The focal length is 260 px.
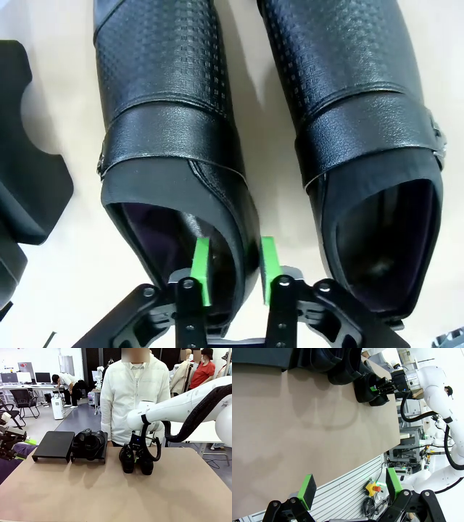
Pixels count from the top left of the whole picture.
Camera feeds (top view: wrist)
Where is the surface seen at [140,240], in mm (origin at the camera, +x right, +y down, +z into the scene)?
(-50, 33, 134)

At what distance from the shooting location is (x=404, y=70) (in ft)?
0.306

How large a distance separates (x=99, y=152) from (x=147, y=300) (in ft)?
0.528

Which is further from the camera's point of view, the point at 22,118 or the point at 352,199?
the point at 22,118

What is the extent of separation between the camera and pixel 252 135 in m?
0.184

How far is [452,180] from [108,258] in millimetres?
367

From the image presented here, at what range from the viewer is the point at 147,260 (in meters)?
0.138

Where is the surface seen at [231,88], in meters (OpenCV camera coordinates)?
(-0.001, -0.061, 0.169)

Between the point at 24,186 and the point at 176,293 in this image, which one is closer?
the point at 176,293

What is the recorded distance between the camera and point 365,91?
0.301ft

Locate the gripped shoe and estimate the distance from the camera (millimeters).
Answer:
(170, 137), 103 millimeters

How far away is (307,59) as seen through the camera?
10.6 cm

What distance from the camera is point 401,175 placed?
8.3cm

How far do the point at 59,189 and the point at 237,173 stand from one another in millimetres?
189

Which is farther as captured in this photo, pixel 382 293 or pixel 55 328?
pixel 55 328

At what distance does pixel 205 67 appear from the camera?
120 mm

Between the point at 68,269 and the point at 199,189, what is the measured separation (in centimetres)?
33.0

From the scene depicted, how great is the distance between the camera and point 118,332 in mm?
72
